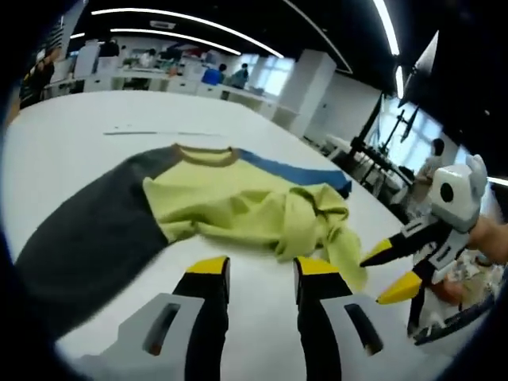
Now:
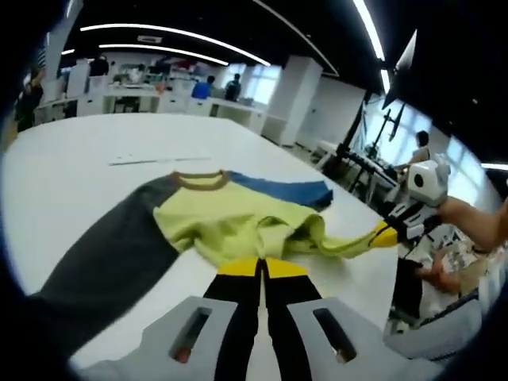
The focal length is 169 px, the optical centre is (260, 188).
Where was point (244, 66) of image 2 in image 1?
[257, 56]
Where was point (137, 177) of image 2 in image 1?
[132, 147]
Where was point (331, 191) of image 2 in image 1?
[350, 182]
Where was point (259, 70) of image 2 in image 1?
[271, 61]
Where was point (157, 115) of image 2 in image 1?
[165, 93]
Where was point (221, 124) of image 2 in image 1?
[231, 106]
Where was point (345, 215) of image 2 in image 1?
[361, 210]
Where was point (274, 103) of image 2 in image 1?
[285, 95]
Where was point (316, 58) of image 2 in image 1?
[331, 53]
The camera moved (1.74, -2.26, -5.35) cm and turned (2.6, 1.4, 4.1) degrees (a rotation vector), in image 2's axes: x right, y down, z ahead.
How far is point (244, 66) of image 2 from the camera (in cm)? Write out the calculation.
Same point in image 1: (257, 56)
Lens distortion: too large to triangulate
Depth ≈ 469.5 cm
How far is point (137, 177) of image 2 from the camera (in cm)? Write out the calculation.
Same point in image 1: (132, 147)
Lens distortion: too large to triangulate
Depth ≈ 28.1 cm
